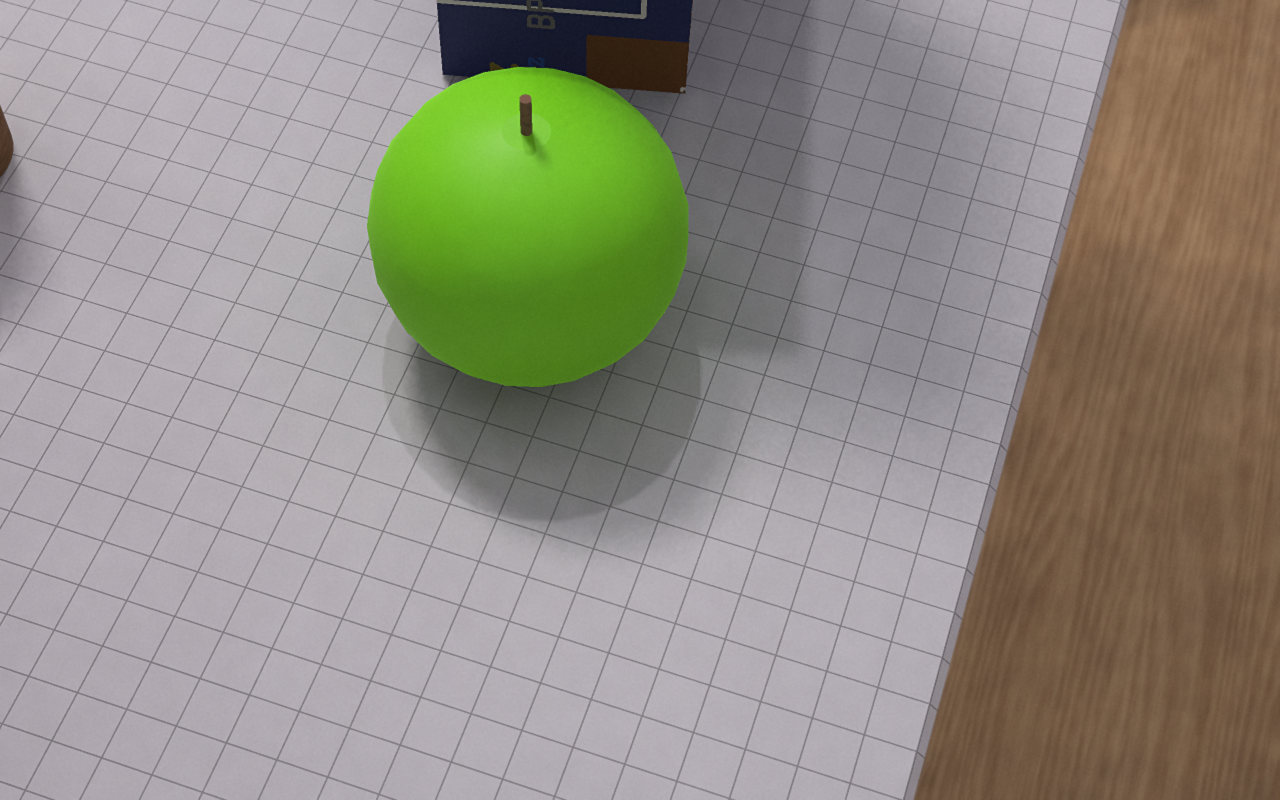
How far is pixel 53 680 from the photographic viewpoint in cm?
40.1

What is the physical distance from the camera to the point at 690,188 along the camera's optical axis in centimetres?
47.7

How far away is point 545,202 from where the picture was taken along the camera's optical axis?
39.4cm

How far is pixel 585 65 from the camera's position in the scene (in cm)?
48.6

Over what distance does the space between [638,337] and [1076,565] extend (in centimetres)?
88.1

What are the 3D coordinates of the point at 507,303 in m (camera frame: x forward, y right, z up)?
(0.397, -0.027, 0.020)

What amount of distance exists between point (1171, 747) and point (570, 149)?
2.931 feet

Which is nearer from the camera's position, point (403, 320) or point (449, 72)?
point (403, 320)

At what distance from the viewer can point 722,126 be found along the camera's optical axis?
48.8 cm

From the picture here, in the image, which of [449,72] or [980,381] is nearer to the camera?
[980,381]

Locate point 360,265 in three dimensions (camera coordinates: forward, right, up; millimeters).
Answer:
(461, -67, 32)

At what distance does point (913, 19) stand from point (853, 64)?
24 mm

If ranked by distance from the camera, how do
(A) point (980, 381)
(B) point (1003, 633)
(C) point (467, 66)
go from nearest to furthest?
(A) point (980, 381) → (C) point (467, 66) → (B) point (1003, 633)

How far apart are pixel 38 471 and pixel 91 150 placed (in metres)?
0.092

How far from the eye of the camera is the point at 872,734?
0.400 metres

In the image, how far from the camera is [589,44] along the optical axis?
1.572 feet

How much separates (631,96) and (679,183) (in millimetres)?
81

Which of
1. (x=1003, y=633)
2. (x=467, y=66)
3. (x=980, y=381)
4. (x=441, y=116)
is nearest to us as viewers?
(x=441, y=116)

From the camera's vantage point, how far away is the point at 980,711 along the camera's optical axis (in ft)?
3.901

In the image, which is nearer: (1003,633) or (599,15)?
(599,15)

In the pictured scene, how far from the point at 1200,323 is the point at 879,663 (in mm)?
1010

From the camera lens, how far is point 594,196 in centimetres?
39.7

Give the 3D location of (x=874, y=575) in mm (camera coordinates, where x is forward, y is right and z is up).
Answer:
(420, 51, -38)
